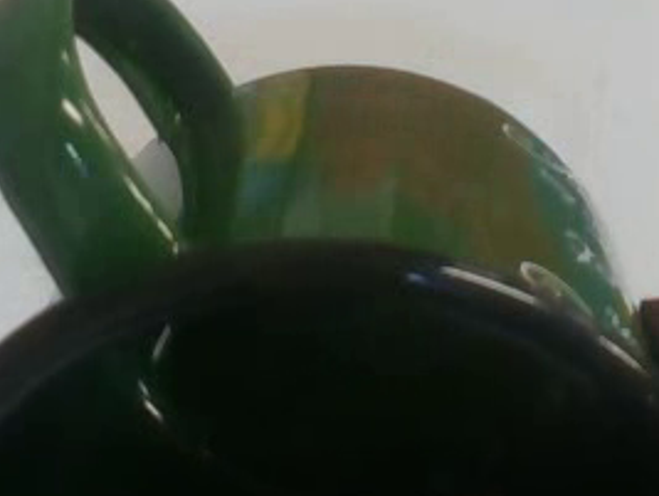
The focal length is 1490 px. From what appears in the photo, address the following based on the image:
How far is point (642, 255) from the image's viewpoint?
411 mm

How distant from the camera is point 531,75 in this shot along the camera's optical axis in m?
0.44

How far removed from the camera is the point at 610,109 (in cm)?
43.7

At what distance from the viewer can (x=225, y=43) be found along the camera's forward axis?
43.6 cm

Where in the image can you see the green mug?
(401,188)

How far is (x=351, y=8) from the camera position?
17.64 inches

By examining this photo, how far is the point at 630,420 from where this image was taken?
0.442 feet

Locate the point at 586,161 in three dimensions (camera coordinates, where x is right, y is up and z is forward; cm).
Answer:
(7.4, 2.5, 42.6)

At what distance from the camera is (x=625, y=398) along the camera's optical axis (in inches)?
5.29

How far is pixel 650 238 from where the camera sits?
414mm

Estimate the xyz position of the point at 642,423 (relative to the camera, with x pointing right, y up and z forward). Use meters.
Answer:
(0.028, -0.016, 0.135)
